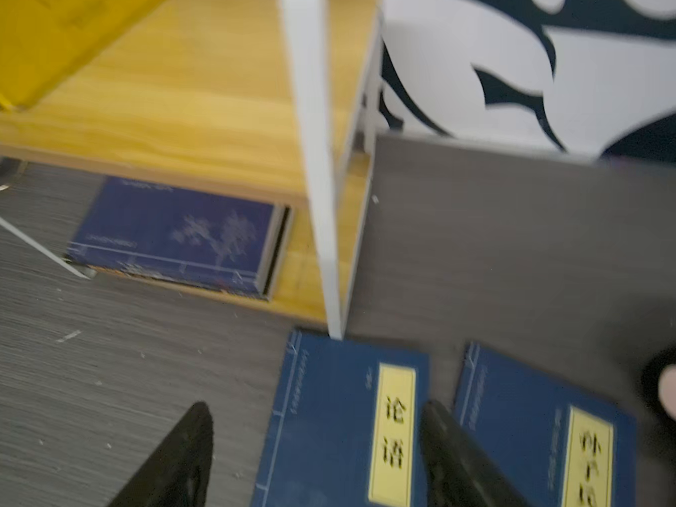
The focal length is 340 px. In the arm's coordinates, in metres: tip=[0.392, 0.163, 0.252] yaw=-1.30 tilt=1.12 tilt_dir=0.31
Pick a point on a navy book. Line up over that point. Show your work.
Navy book: pixel (341, 466)
Going straight down, the gripper lands at: (332, 469)
Gap right in the picture ~ 0.007 m
Gap up in the picture ~ 0.001 m
Picture right, in the arm's axes = (cos(yaw), sin(yaw)) = (cos(-1.30), sin(-1.30)) = (0.267, -0.964)
Picture up, in the arm's axes = (-sin(yaw), cos(yaw)) = (0.964, 0.267)
Move = gap right * picture right + gap up * picture up = 0.007 * (0.267, -0.964) + 0.001 * (0.964, 0.267) = (0.003, -0.006) m
New position = tip + move = (0.392, 0.163) + (0.003, -0.006) = (0.395, 0.157) m
Distance to move = sqrt(0.003**2 + (-0.006)**2) = 0.007 m
Lined up already (within 0.02 m)? 0.007 < 0.02, so yes
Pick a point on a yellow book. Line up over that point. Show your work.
Yellow book: pixel (0, 0)
Going straight down, the gripper lands at: (332, 469)
Gap right in the picture ~ -0.165 m
Gap up in the picture ~ 0.182 m
Picture right, in the arm's axes = (cos(yaw), sin(yaw)) = (cos(-1.30), sin(-1.30)) = (0.267, -0.964)
Picture up, in the arm's axes = (-sin(yaw), cos(yaw)) = (0.964, 0.267)
Move = gap right * picture right + gap up * picture up = -0.165 * (0.267, -0.964) + 0.182 * (0.964, 0.267) = (0.131, 0.208) m
New position = tip + move = (0.392, 0.163) + (0.131, 0.208) = (0.523, 0.371) m
Distance to move = sqrt(0.131**2 + 0.208**2) = 0.246 m
Lined up already (within 0.02 m)? 0.246 >= 0.02, so no
